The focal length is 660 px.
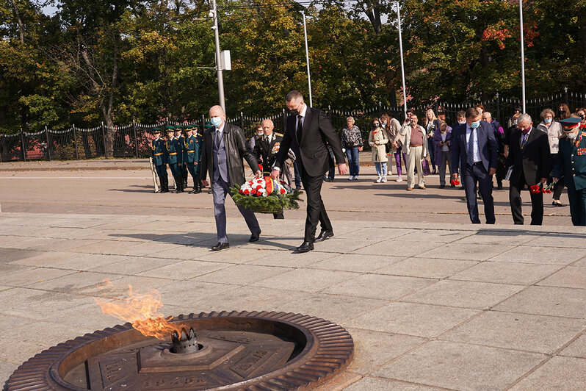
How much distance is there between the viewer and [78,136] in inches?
1604

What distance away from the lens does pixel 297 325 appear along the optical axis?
436cm

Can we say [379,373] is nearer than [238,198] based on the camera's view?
Yes

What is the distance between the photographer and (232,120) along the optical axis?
3444 cm

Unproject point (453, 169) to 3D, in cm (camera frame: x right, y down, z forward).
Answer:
(249, -41, 1022)

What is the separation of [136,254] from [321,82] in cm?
2948

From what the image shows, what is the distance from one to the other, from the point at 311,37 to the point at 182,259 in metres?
30.8

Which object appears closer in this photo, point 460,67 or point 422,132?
point 422,132

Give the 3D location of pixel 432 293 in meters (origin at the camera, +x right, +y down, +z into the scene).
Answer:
(1.12, 0.79, 5.27)

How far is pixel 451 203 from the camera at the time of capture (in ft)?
42.0

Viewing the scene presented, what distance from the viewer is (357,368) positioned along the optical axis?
3754mm

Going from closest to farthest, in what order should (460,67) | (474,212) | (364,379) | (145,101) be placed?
(364,379) → (474,212) → (460,67) → (145,101)

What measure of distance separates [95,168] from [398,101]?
1888cm

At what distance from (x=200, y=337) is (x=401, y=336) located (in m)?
1.32

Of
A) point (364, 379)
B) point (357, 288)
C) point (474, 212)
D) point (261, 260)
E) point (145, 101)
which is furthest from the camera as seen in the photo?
point (145, 101)

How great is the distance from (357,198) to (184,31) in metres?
29.7

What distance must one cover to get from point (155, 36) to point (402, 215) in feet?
106

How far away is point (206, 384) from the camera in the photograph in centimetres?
354

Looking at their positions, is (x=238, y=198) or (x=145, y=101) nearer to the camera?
(x=238, y=198)

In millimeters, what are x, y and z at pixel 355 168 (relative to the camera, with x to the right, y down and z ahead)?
(1764, -753, 18469)

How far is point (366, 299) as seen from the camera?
17.3 ft

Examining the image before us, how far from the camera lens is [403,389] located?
3373mm

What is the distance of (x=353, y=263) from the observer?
6645mm
